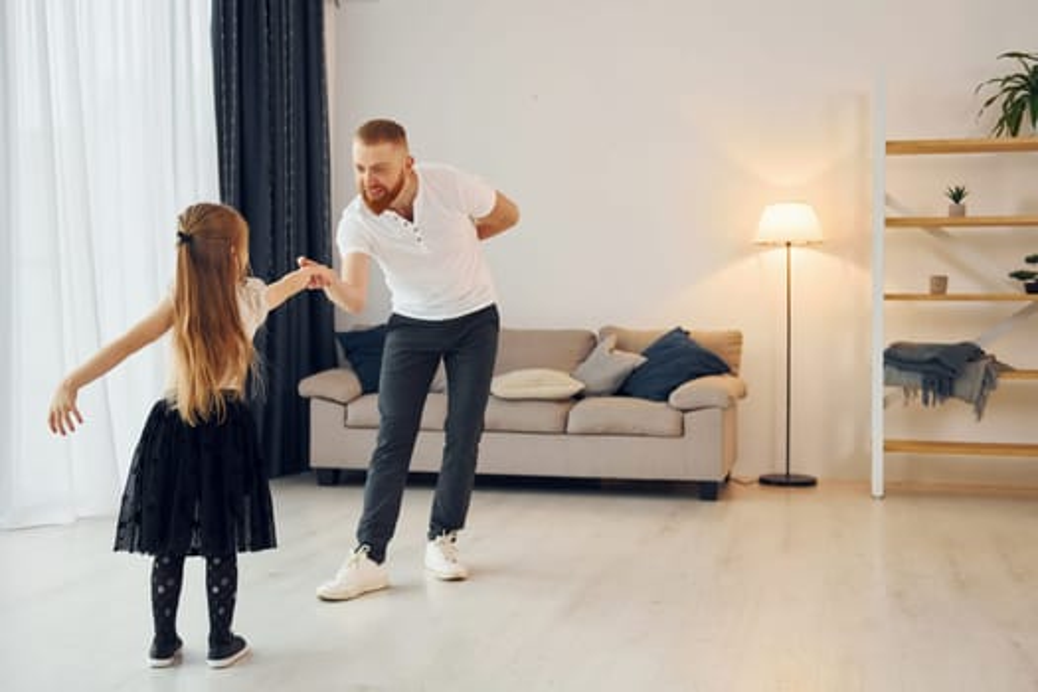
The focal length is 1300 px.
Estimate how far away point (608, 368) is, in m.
5.707
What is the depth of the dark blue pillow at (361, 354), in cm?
601.6
